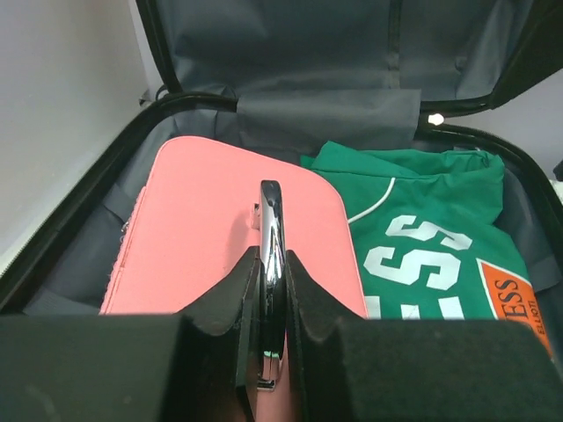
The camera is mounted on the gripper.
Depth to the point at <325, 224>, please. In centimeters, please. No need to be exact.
20 cm
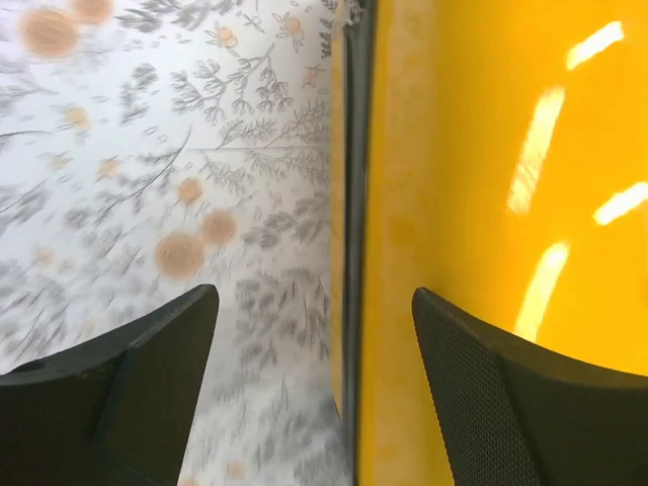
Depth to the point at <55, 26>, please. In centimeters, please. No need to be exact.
31 cm
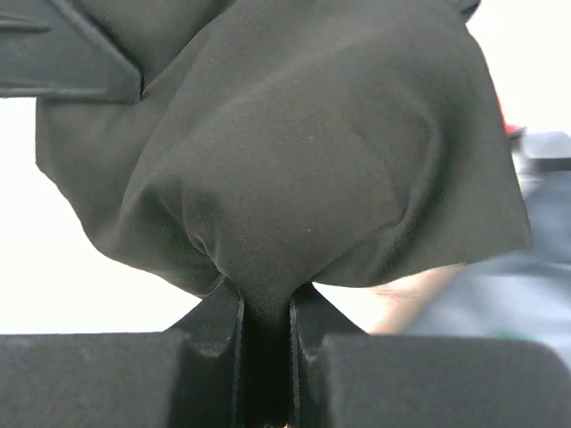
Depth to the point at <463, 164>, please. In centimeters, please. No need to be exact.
12 cm
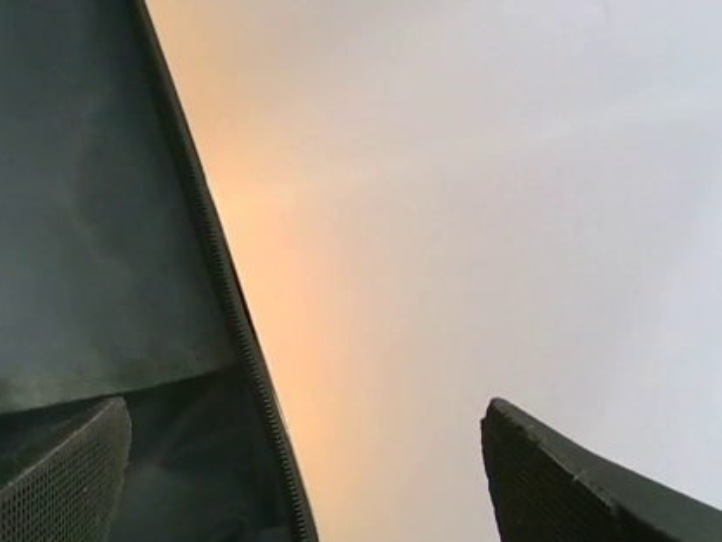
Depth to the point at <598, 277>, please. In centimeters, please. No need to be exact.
31 cm
